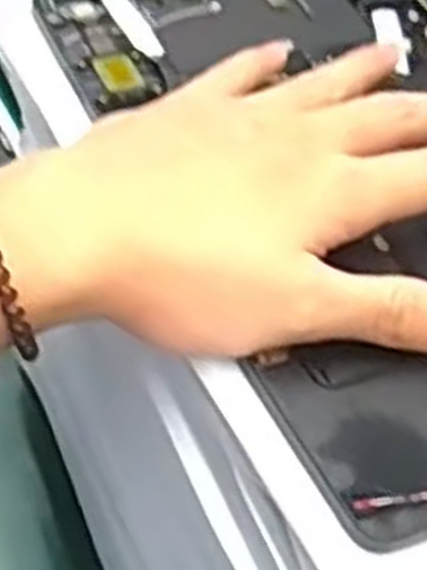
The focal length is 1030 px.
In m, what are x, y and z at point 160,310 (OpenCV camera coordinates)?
(-0.015, 0.007, 0.283)

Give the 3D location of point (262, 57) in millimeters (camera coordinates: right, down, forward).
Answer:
(18, -86, 385)

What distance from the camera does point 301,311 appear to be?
0.941 ft

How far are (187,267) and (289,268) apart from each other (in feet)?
0.093

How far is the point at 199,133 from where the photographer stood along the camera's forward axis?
0.312 metres

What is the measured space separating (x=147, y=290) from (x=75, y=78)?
5.14 inches

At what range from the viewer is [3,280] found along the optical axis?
0.263 meters

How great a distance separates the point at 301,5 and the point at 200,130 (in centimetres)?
14.6

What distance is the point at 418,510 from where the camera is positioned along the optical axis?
273mm

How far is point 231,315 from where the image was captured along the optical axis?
0.285 meters

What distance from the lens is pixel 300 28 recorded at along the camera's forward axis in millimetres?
424

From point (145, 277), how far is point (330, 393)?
0.064m

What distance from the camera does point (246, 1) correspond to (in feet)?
1.403

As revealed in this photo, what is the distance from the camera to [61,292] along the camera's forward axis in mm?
272

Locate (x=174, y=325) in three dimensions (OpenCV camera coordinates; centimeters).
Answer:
(-1.1, 1.1, 28.5)

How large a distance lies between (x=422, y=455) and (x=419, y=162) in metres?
0.094

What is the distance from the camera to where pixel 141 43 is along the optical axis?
39.6cm
